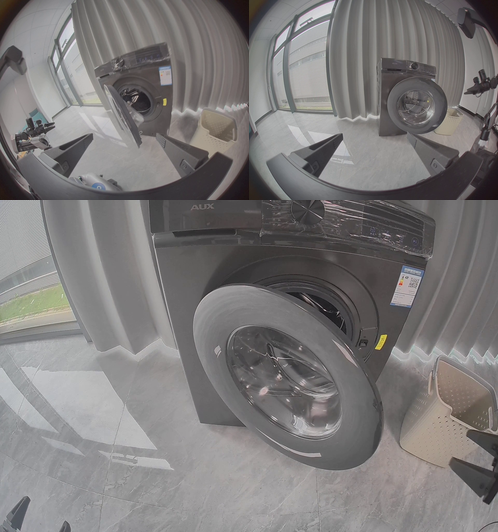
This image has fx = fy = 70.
**Say the depth of the spot at (x=83, y=120). Report lengths in m. A rough figure will do.**
Somewhere near 1.4 m.

**Estimate the distance between the camera and the spot at (x=105, y=101). Report lengths in m. A rough figure will do.**
Estimated at 1.4 m.

**Say the depth of the spot at (x=91, y=111). Report lengths in m. A rough figure will do.**
Its depth is about 1.8 m.

**How much farther into the scene does the spot at (x=96, y=104) lie than the spot at (x=149, y=111) in m? A rough figure will do.**
Something like 1.5 m.

**Depth to the spot at (x=161, y=62), please. Report lengths in m. A rough figure will do.**
0.3 m.

